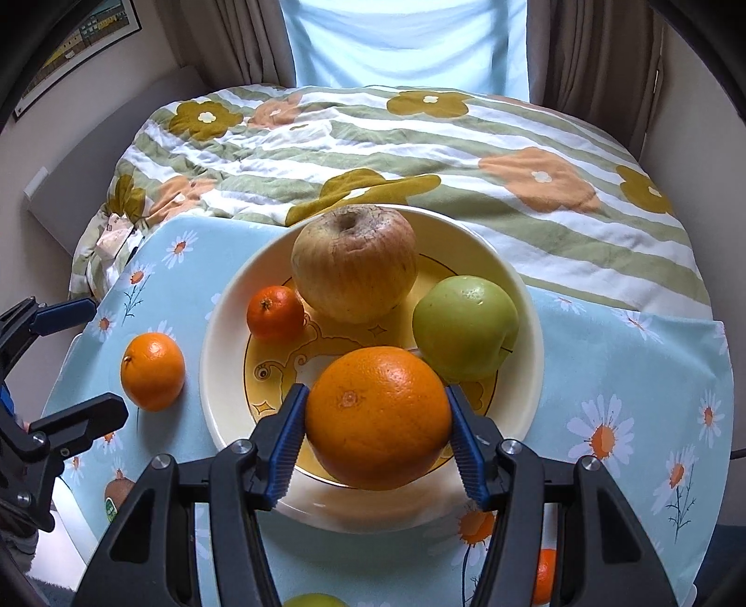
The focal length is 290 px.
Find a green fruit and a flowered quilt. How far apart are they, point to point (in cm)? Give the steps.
Green fruit: at (465, 321), depth ≈ 12.5 cm
Flowered quilt: at (558, 197), depth ≈ 46.1 cm
Gap in the image plane ≈ 41.9 cm
Depth gap = 46.1 − 12.5 = 33.6 cm
Straight-line distance = √(gap in the image plane² + depth gap²) = √(41.9² + 33.6²) = 53.7 cm
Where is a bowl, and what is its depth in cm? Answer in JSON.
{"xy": [245, 374], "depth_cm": 17.3}
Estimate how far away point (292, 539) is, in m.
0.129
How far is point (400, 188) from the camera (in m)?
0.488
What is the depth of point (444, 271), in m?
0.192
